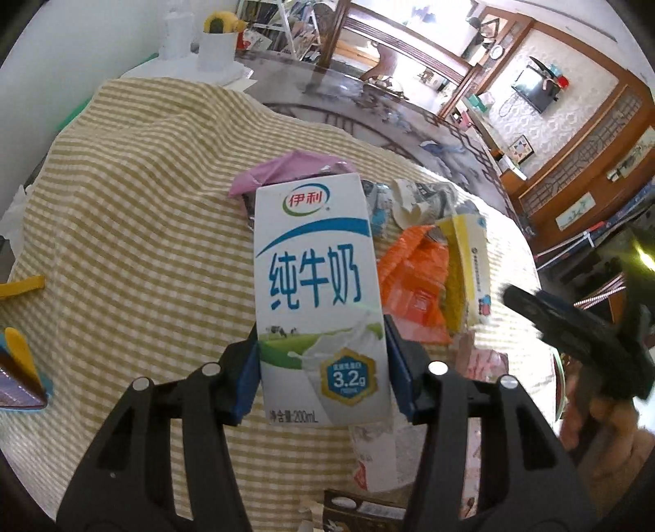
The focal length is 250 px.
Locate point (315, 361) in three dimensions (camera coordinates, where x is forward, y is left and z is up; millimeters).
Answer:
(92, 4, -41)

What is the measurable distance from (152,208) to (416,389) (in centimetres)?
22.7

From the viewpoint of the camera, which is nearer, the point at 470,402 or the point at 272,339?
the point at 470,402

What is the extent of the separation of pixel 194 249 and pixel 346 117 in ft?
1.084

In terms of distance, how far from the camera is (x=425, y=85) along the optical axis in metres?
3.538

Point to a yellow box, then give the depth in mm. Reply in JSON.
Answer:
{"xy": [467, 262], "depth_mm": 204}

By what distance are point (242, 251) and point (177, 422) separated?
0.496 ft

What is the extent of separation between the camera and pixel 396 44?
45.3 cm

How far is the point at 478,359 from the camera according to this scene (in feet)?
0.611

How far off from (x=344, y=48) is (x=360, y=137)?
1.715m

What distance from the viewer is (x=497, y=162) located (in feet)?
6.967

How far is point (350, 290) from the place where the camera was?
98 millimetres

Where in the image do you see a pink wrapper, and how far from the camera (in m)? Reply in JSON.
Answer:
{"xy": [287, 172], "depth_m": 0.227}

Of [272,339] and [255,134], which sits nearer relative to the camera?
[272,339]

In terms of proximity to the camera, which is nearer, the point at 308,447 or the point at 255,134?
the point at 308,447

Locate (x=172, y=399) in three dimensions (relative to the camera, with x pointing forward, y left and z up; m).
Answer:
(0.062, 0.051, -0.047)

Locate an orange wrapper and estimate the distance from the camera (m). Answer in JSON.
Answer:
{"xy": [414, 282], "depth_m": 0.194}

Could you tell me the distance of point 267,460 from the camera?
0.134m

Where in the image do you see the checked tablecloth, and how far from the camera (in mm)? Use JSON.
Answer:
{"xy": [143, 229], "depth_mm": 172}

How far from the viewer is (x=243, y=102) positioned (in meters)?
0.269

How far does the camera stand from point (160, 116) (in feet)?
0.661
